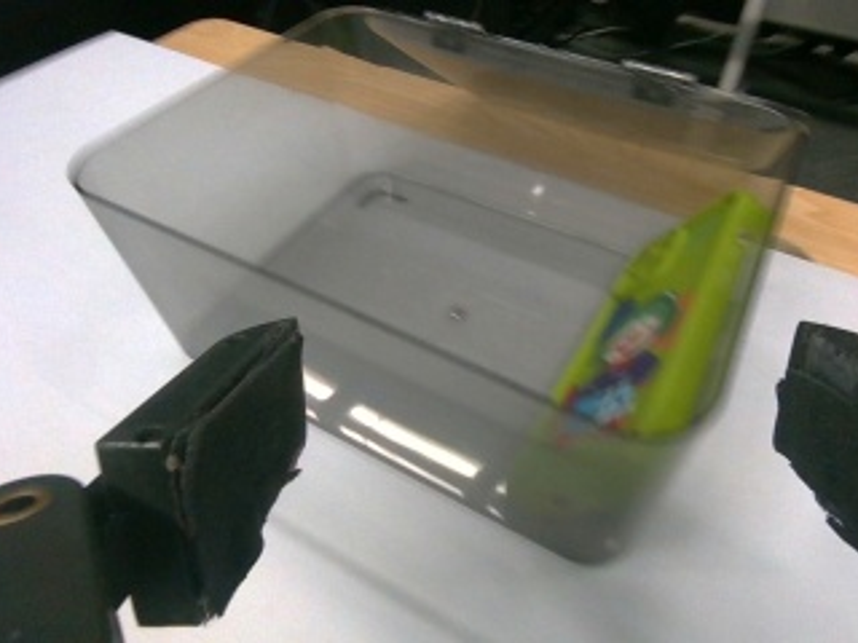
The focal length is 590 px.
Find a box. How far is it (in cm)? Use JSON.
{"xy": [438, 188], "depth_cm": 35.5}
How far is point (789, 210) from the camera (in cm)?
37.7
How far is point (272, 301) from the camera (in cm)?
18.4
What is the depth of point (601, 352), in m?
0.248
